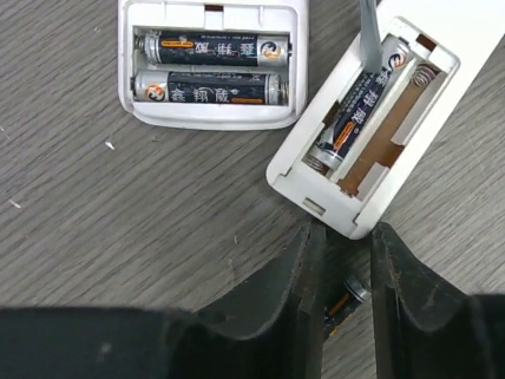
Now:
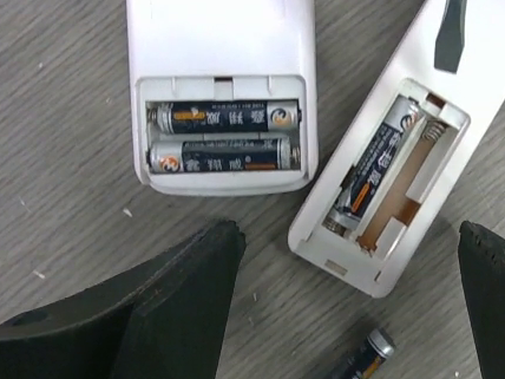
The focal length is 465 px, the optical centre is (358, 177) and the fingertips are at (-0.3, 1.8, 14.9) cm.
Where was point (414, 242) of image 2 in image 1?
[395, 186]
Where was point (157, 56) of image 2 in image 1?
out of view
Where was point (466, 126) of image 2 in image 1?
[456, 70]
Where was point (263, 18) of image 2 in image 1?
out of view
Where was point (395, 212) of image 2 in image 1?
[379, 157]
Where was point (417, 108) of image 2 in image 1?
[406, 48]
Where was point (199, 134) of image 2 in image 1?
[187, 65]
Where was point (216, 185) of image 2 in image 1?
[201, 118]
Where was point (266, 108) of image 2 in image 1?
[256, 40]
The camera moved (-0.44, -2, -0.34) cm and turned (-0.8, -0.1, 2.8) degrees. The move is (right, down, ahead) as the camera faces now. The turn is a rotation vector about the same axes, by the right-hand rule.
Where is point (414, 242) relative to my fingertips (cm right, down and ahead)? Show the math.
Same point in image 1: (395, 186)
Lens distortion: small
With the camera's turn undone = (395, 186) rotated by (0.8, 0.1, -2.8) degrees = (396, 178)
Parallax in y = 178 - 242 = -64 px
Pixels from centre = 178 - 177 = 1 px
Depth = (focal length * move down - pixels from centre * move ahead) / parallax = (465 * (-2) - 1 * (-0.34)) / (-64) = (-930 - (-0.34)) / (-64) = -929.66 / (-64) = 14.5 cm
Right of the camera = (x - centre x) * depth / focal length = (414 - 358) * 14.5 / 465 = 1.7 cm
Down from the camera = (y - centre y) * depth / focal length = (242 - 177) * 14.5 / 465 = 2.0 cm
Offset = (right, down, depth) - fingertips = (1.7, 2.0, 14.5) - (-0.3, 1.8, 14.9) = (2.0, 0.2, -0.4) cm
Between the fingers? maybe
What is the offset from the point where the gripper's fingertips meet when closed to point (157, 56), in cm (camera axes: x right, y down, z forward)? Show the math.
Same point in image 1: out of view, so can't triangulate
Estimated depth: about 13.2 cm
Right of the camera = (x - centre x) * depth / focal length = (157 - 358) * 13.2 / 465 = -5.7 cm
Down from the camera = (y - centre y) * depth / focal length = (56 - 177) * 13.2 / 465 = -3.4 cm
Offset = (right, down, depth) - fingertips = (-5.7, -3.4, 13.2) - (-0.3, 1.8, 14.9) = (-5.4, -5.2, -1.7) cm
Between the fingers? no
